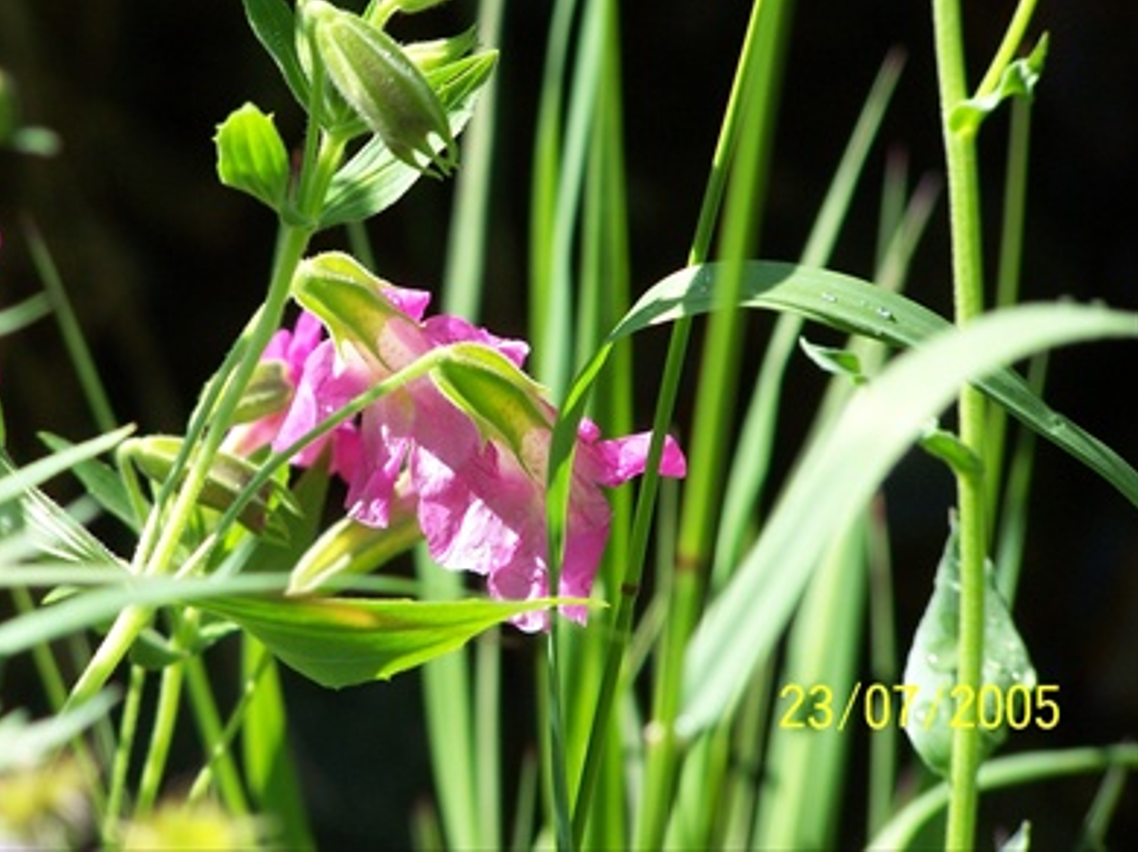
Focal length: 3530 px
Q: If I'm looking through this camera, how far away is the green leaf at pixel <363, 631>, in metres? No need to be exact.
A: It's 0.31 m away.
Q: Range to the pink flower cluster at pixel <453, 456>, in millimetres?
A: That's 331 mm.
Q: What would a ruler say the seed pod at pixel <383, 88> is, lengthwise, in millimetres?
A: 19 mm, roughly.
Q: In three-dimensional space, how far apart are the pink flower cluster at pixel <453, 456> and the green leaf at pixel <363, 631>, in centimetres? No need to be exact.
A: Looks like 3 cm.
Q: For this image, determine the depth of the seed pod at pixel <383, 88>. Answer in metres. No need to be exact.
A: I'd say 0.30 m.
